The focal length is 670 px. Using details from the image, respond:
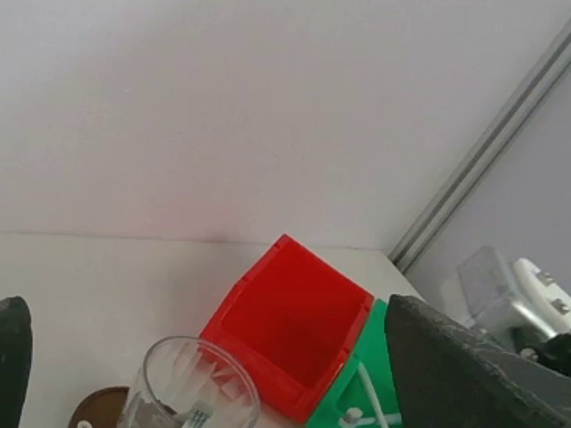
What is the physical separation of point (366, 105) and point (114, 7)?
33.8 cm

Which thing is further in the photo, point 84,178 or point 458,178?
point 458,178

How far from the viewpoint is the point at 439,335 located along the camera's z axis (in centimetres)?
12.0

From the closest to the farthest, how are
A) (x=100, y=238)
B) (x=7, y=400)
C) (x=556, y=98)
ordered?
(x=7, y=400) < (x=100, y=238) < (x=556, y=98)

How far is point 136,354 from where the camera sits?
58.4cm

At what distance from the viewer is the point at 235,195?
761 mm

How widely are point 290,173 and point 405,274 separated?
0.347m

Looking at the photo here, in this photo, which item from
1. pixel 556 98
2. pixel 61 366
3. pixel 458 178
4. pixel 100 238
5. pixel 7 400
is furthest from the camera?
pixel 458 178

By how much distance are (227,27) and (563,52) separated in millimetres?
490

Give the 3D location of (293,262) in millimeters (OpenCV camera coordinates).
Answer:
(6, 52, 716)

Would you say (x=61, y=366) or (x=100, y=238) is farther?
(x=100, y=238)

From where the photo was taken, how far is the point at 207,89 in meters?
0.636

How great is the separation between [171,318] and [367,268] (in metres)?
0.378

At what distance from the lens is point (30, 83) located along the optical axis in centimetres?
53.1

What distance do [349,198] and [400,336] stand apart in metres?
0.746

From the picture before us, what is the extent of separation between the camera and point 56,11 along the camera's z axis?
19.83 inches

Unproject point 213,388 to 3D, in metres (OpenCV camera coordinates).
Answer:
(-0.052, 0.123, 0.465)

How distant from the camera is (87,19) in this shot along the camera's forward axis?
0.523 meters

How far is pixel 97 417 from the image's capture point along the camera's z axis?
1.553 feet

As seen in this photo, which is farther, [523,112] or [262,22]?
[523,112]

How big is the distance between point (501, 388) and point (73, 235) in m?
0.625

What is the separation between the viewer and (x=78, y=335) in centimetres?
56.5

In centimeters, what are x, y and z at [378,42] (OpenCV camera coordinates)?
(9.4, -17.8, 71.6)
